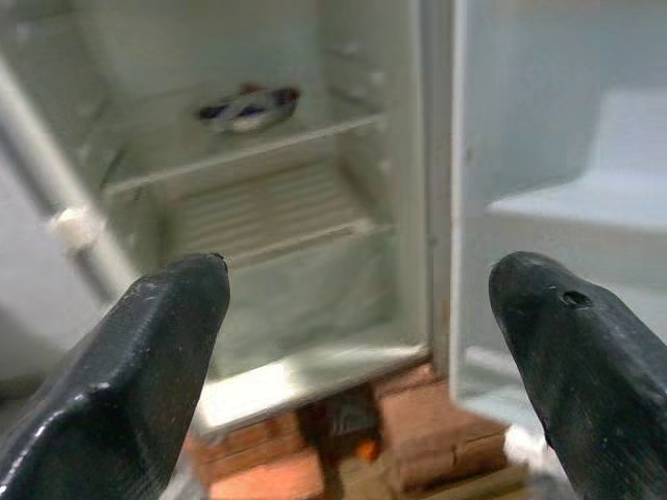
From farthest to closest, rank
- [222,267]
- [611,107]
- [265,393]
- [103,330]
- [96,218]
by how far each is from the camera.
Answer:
[265,393], [96,218], [611,107], [222,267], [103,330]

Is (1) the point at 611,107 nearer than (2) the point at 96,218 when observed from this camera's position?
Yes

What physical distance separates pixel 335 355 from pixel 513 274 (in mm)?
705

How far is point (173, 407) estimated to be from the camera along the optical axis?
71 mm

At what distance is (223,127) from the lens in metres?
0.569

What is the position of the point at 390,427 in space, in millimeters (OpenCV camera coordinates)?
(91, 297, 710)

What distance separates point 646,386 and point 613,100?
0.372m

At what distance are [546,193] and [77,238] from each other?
0.489 metres

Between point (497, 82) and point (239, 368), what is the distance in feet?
1.943

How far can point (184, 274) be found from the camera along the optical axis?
0.081 metres

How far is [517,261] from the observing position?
9.3 centimetres

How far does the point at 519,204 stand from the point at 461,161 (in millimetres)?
82

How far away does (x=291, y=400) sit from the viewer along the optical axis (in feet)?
2.351

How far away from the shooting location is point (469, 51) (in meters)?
0.318

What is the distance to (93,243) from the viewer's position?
1.612 feet

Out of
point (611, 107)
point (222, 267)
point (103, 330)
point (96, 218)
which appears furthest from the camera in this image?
point (96, 218)

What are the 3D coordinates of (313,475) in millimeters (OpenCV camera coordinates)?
(-41, 416, 783)

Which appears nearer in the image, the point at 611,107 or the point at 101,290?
the point at 611,107

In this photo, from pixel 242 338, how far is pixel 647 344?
2.240 ft

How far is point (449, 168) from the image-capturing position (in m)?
0.467

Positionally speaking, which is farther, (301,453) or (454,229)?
(301,453)

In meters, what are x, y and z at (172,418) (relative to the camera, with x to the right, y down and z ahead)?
(-0.027, 0.028, 0.071)

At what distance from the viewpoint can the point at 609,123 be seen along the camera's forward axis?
1.174 ft
